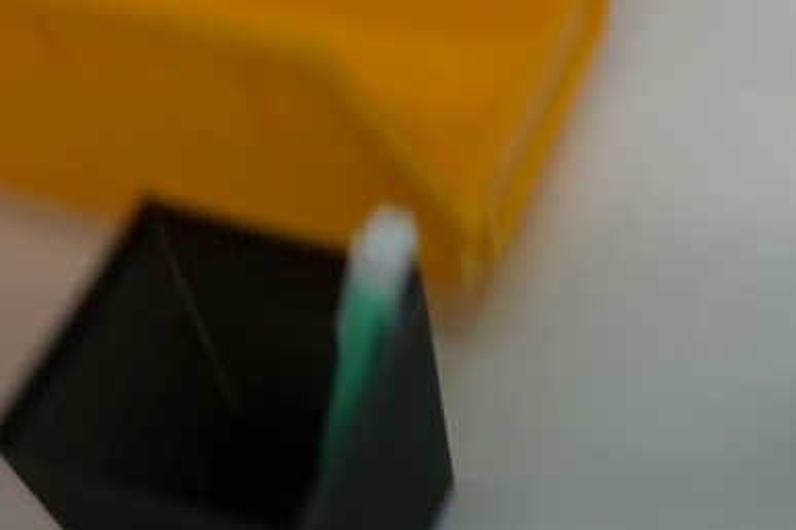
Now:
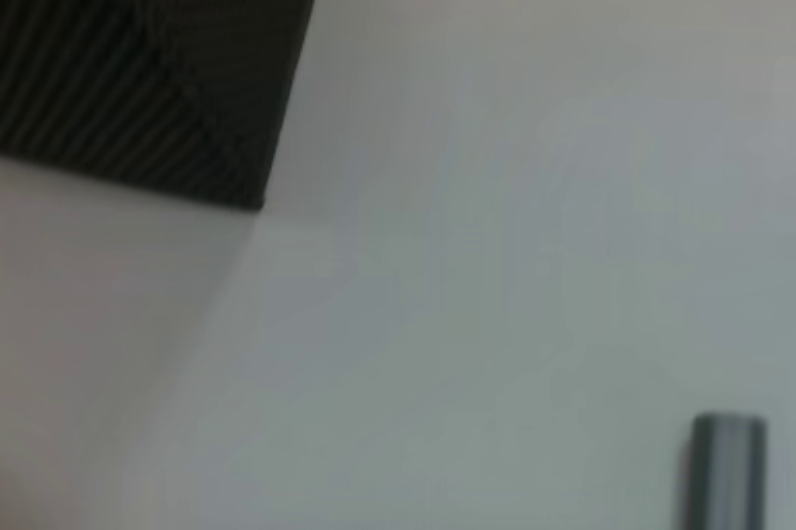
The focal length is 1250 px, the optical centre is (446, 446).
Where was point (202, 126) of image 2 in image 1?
out of view
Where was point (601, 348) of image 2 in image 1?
out of view
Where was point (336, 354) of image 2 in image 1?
out of view
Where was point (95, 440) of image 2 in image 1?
out of view
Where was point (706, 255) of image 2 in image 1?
out of view
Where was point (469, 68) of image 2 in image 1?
out of view
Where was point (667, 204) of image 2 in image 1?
out of view
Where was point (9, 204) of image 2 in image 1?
out of view
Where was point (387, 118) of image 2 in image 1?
out of view
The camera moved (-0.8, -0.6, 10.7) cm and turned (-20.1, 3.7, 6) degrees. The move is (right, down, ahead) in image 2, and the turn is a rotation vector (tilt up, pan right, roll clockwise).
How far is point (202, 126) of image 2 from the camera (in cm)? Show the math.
In image 1: out of view, so can't triangulate
Estimated depth ~ 19.4 cm
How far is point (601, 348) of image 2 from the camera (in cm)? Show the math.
In image 1: out of view, so can't triangulate
Estimated depth ~ 23.0 cm
